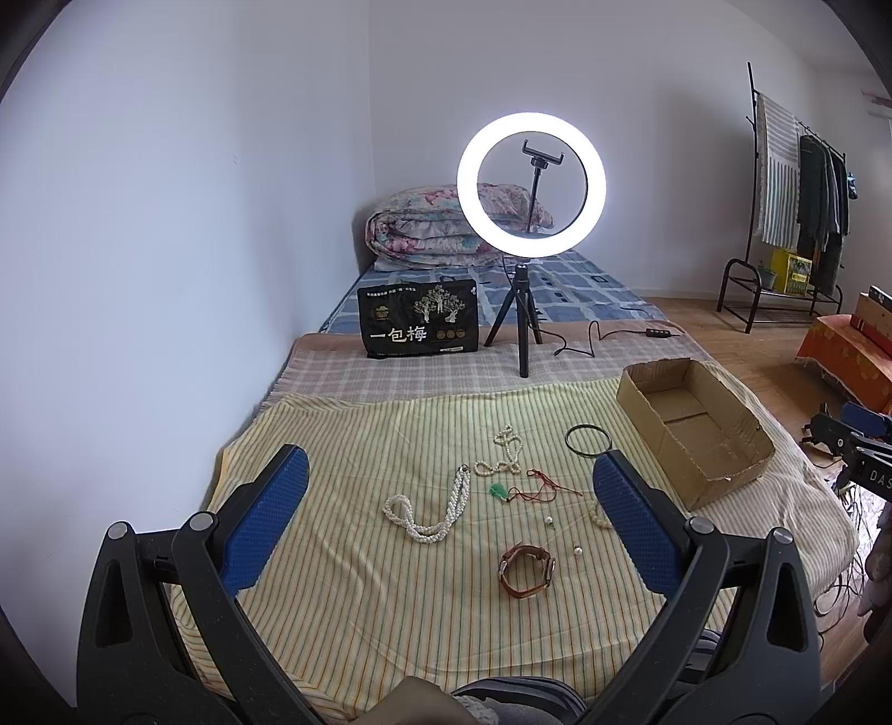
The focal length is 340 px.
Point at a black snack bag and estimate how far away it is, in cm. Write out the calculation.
Pixel: (407, 318)
Edges: (360, 322), (477, 314)
Apparent size = √((477 - 360)² + (322 - 314)²) = 117 px
Physical size ≈ 23.2 cm
Distance = focal length · physical size / apparent size = 340 · 23.2 / 117 = 67.4 cm
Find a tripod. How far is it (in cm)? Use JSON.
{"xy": [518, 293], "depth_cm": 61.9}
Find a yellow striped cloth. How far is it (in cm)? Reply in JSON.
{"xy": [354, 608], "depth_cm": 25.8}
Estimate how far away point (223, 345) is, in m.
0.46
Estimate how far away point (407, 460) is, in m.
0.44
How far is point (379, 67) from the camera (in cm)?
127.4
